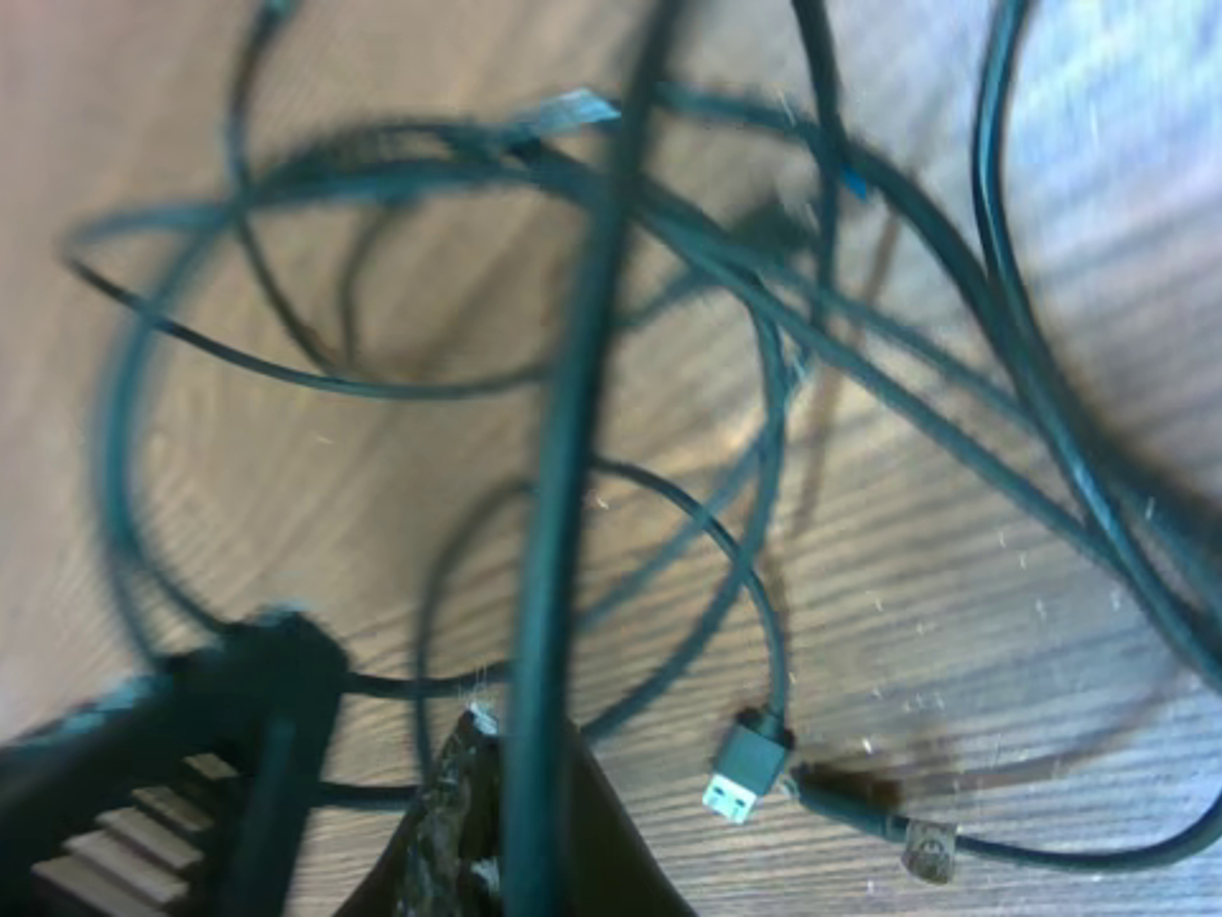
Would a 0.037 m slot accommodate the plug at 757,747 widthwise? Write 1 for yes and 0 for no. 1
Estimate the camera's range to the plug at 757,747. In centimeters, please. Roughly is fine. 21 cm.
